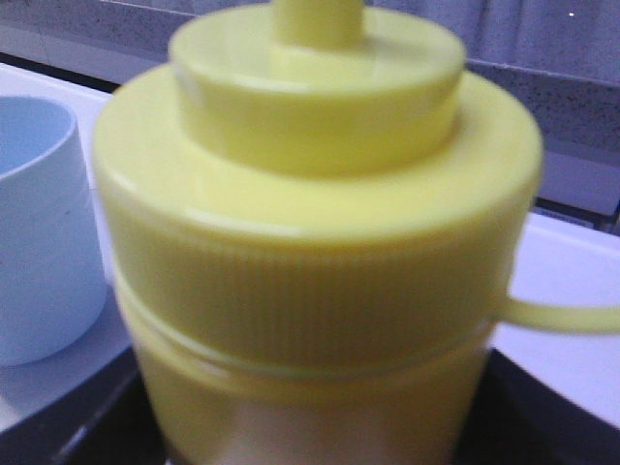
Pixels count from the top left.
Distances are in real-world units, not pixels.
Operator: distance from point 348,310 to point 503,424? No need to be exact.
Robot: My estimate is 3 centimeters.
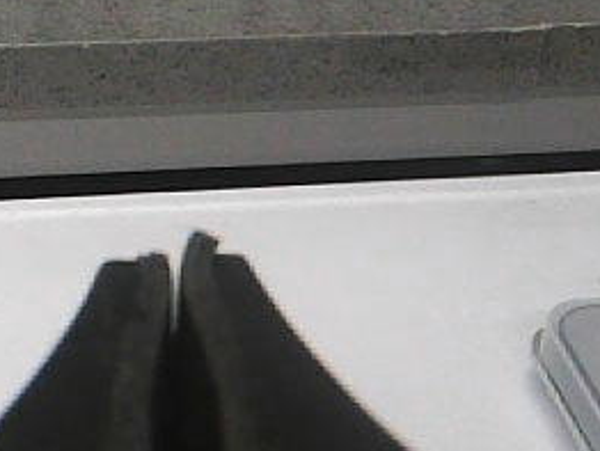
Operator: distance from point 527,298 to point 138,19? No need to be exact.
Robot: My estimate is 24 centimeters.
